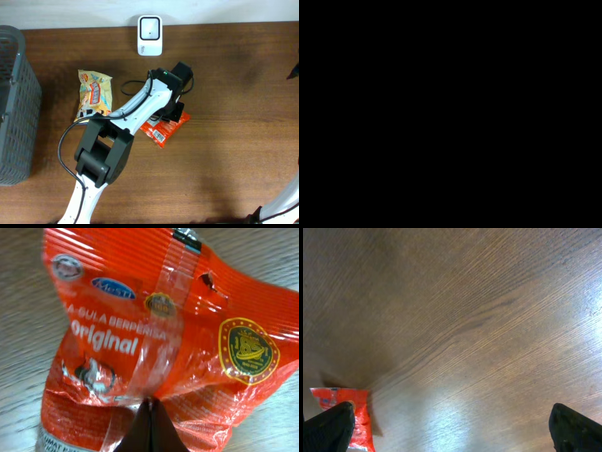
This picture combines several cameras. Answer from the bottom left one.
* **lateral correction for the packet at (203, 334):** right
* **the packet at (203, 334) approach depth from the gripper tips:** 0.4 in
